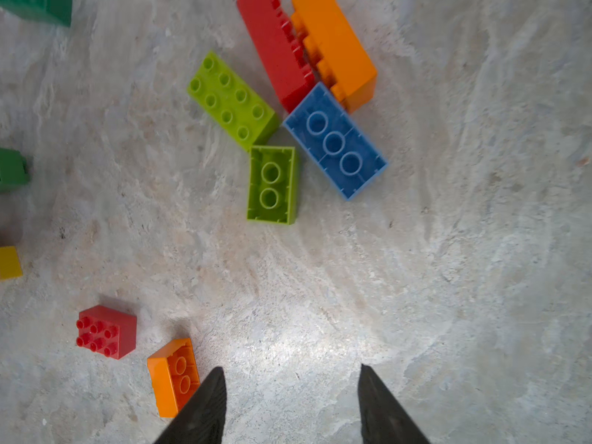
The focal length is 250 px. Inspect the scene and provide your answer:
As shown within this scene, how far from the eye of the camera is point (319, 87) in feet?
0.517

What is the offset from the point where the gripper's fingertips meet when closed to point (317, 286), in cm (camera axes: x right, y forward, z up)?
(1.8, 9.7, 0.9)

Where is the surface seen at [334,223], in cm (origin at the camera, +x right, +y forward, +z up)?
(2.8, 18.4, -0.2)

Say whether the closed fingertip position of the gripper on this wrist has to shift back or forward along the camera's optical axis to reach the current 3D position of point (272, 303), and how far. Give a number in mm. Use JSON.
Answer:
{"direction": "forward", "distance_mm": 106}

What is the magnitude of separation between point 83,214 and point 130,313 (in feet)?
0.342

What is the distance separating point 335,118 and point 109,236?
0.760 feet

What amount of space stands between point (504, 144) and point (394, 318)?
0.124 m

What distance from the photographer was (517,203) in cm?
15.9

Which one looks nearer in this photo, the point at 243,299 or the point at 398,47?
the point at 398,47

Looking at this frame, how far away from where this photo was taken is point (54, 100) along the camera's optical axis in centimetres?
24.3

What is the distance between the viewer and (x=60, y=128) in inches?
9.57

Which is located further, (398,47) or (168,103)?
(168,103)

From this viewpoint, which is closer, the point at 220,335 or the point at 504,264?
the point at 504,264

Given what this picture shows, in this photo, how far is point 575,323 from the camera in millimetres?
155

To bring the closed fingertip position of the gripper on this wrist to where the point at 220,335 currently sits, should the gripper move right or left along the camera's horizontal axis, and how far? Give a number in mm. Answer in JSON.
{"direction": "left", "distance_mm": 64}

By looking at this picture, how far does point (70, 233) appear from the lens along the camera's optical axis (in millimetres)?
249

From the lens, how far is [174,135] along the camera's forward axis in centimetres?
21.3

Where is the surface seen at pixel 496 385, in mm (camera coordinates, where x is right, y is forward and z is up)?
(135, 166, -103)

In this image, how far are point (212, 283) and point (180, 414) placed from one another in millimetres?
148

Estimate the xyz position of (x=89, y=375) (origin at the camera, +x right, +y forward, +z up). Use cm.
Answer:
(-22.2, 25.1, -15.3)

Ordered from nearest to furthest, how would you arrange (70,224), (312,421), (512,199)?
(512,199)
(312,421)
(70,224)

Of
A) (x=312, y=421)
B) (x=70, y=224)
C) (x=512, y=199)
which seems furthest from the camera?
(x=70, y=224)

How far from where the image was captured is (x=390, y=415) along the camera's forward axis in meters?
0.066

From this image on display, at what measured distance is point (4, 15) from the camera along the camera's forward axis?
245 millimetres

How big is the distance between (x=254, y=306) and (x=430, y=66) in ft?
0.662

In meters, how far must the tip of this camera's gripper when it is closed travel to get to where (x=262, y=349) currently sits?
0.122

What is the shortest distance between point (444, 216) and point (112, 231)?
285mm
